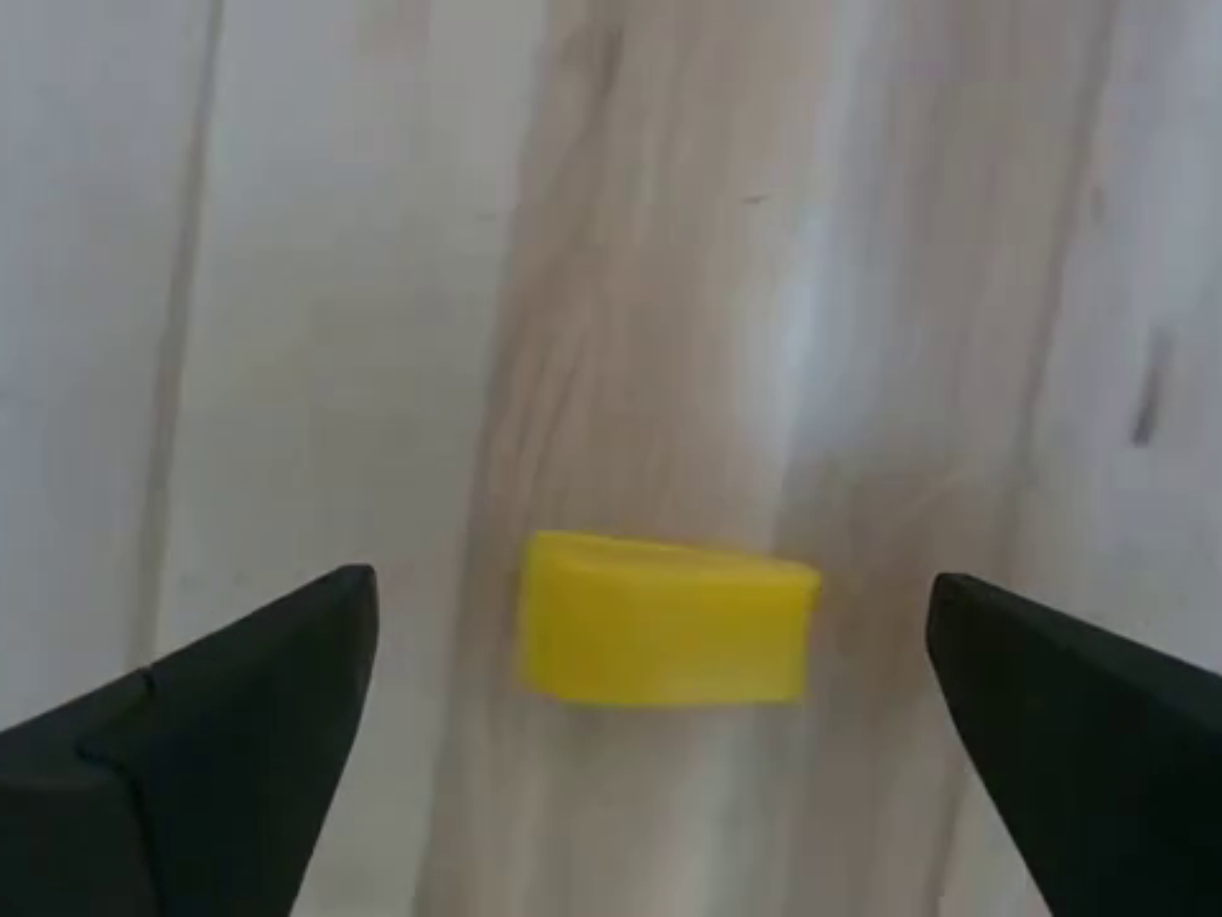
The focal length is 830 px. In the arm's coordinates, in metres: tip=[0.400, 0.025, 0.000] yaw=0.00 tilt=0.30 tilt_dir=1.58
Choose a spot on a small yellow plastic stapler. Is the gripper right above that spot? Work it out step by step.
Small yellow plastic stapler: pixel (668, 620)
Where the gripper would land: (658, 602)
Gap right in the image ≈ 0.001 m
Gap up in the image ≈ -0.001 m
Image right, in the arm's axes = (cos(yaw), sin(yaw)) = (cos(0.00), sin(0.00)) = (1.000, 0.000)
Image up, in the arm's axes = (-sin(yaw), cos(yaw)) = (0.000, 1.000)
Move = gap right * image right + gap up * image up = 0.001 * (1.000, 0.000) + (-0.001) * (0.000, 1.000) = (0.001, -0.001) m
Goal = tip + move = (0.400, 0.025) + (0.001, -0.001) = (0.401, 0.024) m
Length of the move = sqrt(0.001^2 + (-0.001)^2) = 0.001 m
Lined up (within 0.02 m)? 0.001 < 0.02, so yes
